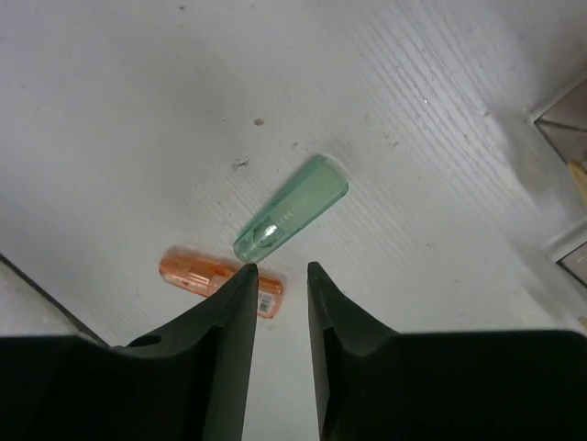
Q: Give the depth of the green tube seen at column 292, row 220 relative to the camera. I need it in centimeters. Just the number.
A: 21.7
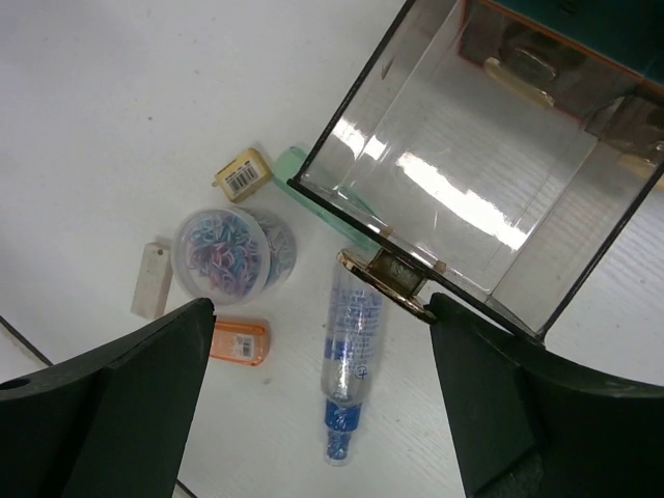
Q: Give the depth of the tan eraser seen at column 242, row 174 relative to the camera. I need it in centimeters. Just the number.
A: 26.7
